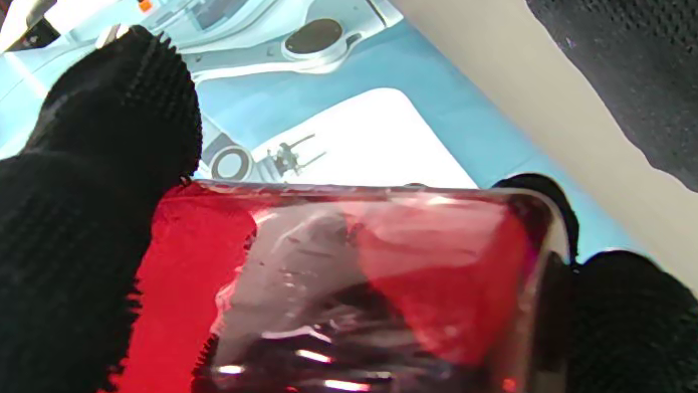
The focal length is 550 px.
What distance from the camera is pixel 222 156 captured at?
810 mm

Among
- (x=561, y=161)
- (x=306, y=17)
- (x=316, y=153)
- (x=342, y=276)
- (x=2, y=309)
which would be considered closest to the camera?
(x=2, y=309)

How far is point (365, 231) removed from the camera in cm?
8.4

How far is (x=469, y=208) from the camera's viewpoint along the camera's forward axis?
84 mm

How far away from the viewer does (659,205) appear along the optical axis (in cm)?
46.9

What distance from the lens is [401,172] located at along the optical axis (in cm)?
74.2

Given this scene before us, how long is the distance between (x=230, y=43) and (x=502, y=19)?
1.777 ft

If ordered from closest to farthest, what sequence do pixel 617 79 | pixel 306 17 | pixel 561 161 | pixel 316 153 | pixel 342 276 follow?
pixel 342 276 < pixel 617 79 < pixel 561 161 < pixel 316 153 < pixel 306 17

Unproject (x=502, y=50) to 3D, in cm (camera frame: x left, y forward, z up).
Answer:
(-14.6, 57.4, 14.2)

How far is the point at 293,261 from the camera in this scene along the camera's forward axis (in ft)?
0.273

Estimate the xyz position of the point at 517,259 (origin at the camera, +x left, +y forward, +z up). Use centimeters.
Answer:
(-2.2, 7.9, -0.9)

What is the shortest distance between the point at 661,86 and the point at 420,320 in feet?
0.383

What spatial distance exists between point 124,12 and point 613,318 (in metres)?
1.113

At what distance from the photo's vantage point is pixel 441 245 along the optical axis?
0.266 feet

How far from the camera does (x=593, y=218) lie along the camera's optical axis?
60.4 cm

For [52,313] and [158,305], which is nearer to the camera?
[52,313]

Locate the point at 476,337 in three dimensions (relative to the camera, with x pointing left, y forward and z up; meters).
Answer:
(-0.016, 0.074, -0.018)

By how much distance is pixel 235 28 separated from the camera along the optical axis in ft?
3.117

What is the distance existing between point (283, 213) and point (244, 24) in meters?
0.929

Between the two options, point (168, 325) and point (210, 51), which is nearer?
point (168, 325)

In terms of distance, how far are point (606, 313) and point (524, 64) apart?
48.2 centimetres

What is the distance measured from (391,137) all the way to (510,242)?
69.8 cm
